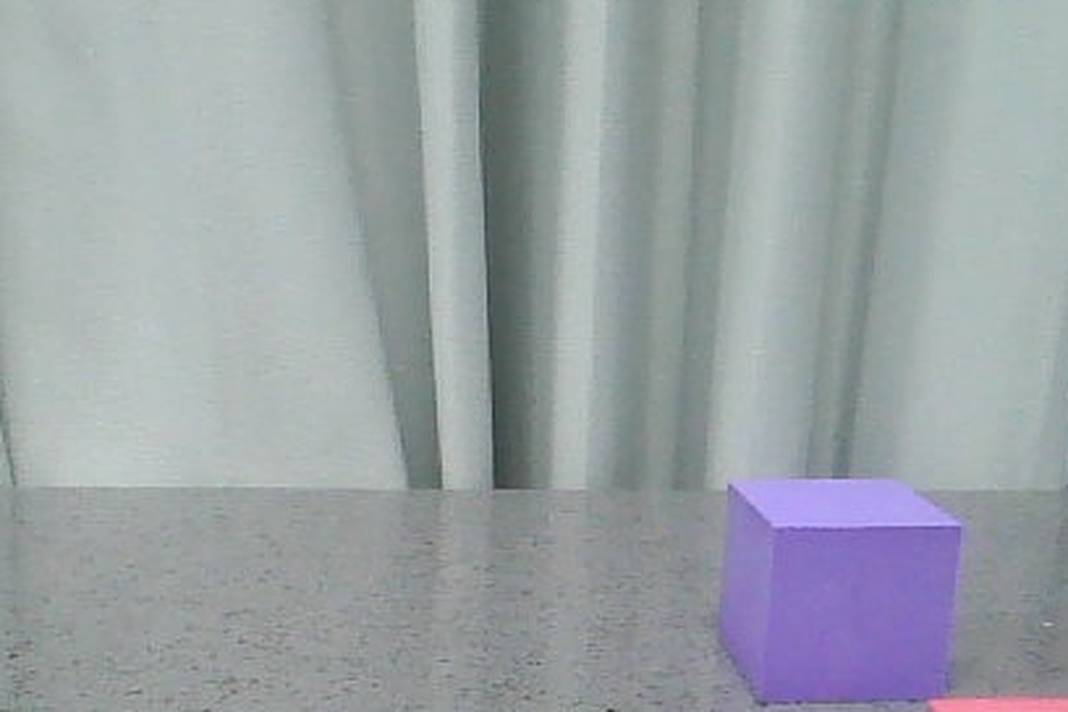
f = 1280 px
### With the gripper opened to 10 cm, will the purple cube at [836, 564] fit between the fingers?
Yep.

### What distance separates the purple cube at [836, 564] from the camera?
40.4 cm.

